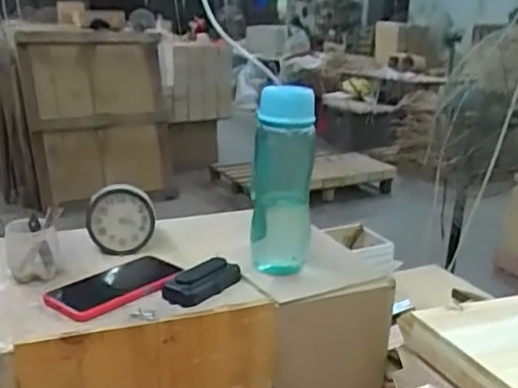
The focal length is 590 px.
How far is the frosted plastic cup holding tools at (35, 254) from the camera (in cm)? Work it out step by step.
Endpoints: (27, 218), (27, 282)
True size ≈ 8.2 cm
Apparent size = 282 - 218 = 64 px
Distance from the camera = focal length × true size / apparent size = 590 × 8.2 / 64 = 75.6 cm
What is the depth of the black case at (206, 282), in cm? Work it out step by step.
Endpoints: (166, 300), (237, 264)
True size ≈ 9.9 cm
Apparent size = √((237 - 166)² + (300 - 264)²) = 80 px
Distance from the camera = focal length × true size / apparent size = 590 × 9.9 / 80 = 73.0 cm
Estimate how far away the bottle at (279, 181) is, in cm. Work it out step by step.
Endpoints: (287, 84), (277, 276)
True size ≈ 25.4 cm
Apparent size = √((287 - 277)² + (276 - 84)²) = 192 px
Distance from the camera = focal length × true size / apparent size = 590 × 25.4 / 192 = 78.1 cm
